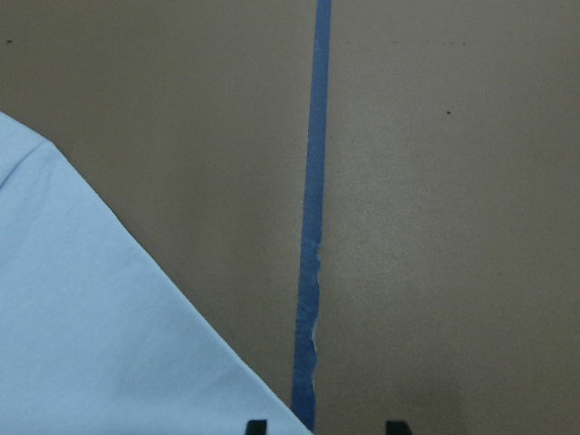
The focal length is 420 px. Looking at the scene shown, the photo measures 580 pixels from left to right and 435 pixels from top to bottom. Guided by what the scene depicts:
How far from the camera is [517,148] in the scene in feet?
0.76

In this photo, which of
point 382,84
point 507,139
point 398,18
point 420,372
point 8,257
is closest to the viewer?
point 420,372

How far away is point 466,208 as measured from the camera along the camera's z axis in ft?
0.70

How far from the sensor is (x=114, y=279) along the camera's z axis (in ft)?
0.67

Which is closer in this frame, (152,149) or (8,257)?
(8,257)

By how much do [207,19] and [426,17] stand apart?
0.491 feet

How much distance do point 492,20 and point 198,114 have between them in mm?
206

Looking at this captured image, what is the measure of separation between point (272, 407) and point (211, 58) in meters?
0.21

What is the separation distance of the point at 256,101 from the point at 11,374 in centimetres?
18.8

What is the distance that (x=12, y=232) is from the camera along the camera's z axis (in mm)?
217

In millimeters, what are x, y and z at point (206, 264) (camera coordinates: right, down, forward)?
(-42, 24, 206)

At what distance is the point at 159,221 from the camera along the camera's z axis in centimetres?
21.8

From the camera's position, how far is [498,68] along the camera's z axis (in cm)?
26.0

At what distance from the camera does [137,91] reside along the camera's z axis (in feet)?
0.86

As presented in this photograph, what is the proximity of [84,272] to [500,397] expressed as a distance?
7.74 inches

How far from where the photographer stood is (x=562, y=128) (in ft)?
0.78

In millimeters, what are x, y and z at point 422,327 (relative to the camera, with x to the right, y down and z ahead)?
(59, 50, 188)

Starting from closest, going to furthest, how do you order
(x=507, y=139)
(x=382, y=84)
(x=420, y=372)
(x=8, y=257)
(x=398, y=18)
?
(x=420, y=372)
(x=8, y=257)
(x=507, y=139)
(x=382, y=84)
(x=398, y=18)

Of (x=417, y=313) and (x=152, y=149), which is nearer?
(x=417, y=313)

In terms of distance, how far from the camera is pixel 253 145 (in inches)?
9.40

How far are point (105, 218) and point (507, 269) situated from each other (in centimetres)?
20.2

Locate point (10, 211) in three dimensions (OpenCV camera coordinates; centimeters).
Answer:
(-15.0, -0.2, 22.3)
